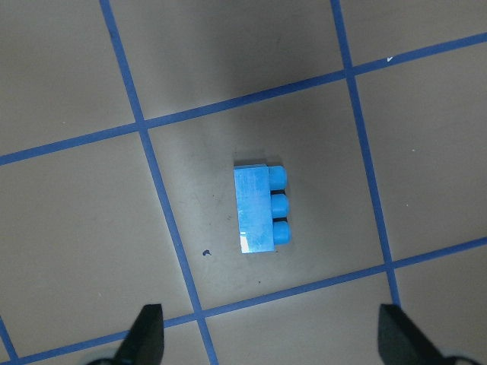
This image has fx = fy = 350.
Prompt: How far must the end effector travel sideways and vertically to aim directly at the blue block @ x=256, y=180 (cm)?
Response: Left by 0.2 cm; up by 3.8 cm.

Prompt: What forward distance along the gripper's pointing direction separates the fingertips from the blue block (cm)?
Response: Approx. 21.5 cm.

